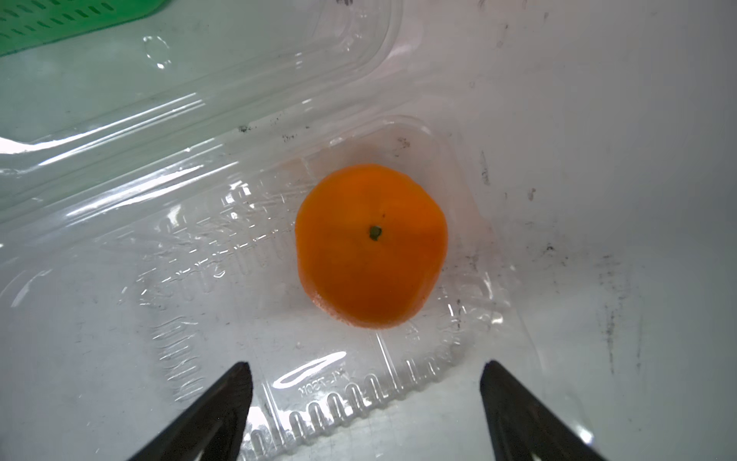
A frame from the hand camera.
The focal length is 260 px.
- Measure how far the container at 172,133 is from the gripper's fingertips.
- 7.1 in.
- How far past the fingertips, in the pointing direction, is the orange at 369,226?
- 1.4 in.
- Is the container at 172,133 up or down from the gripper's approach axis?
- Up.
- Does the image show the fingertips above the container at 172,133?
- No.
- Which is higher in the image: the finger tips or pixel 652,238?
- Pixel 652,238.
